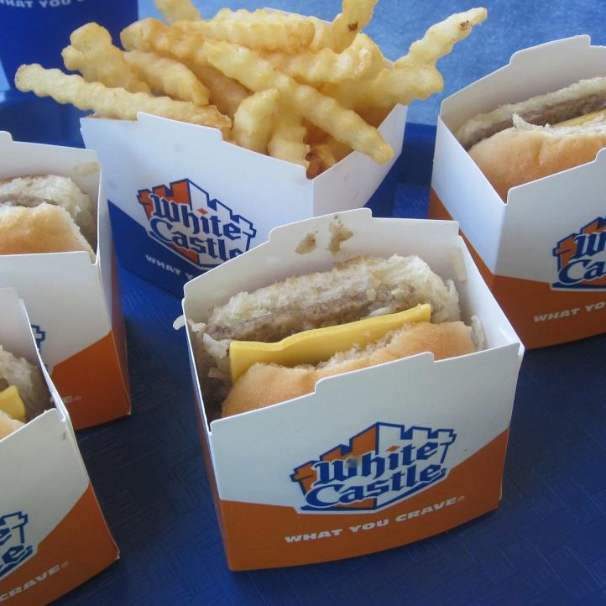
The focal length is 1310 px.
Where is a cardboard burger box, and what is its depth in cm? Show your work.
Position in the image: (361, 415)
Edge pixels: (292, 562), (448, 225)
Span in pixels = √((448 - 292)² + (562 - 225)²) = 371 px
Real span ≈ 8.4 cm
Depth = focal length × real span / span in pixels = 1310 × 8.4 / 371 = 29.7 cm
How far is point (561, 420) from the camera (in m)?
0.341
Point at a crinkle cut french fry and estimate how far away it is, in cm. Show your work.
Position in the image: (112, 99)
Edge pixels: (16, 78), (228, 123)
Span in pixels = √((228 - 16)² + (123 - 78)²) = 217 px
Real span ≈ 5.7 cm
Depth = focal length × real span / span in pixels = 1310 × 5.7 / 217 = 34.4 cm
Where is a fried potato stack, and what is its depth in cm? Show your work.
Position in the image: (258, 75)
Edge pixels: (20, 71), (441, 75)
Span in pixels = √((441 - 20)² + (75 - 71)²) = 421 px
Real span ≈ 10.9 cm
Depth = focal length × real span / span in pixels = 1310 × 10.9 / 421 = 33.9 cm
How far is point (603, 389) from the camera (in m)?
0.348
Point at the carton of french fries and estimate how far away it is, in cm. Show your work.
Position in the image: (241, 122)
Edge pixels: (86, 147), (483, 18)
Span in pixels = √((483 - 86)² + (147 - 18)²) = 417 px
Real span ≈ 11.0 cm
Depth = focal length × real span / span in pixels = 1310 × 11.0 / 417 = 34.6 cm
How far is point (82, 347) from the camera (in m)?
0.331
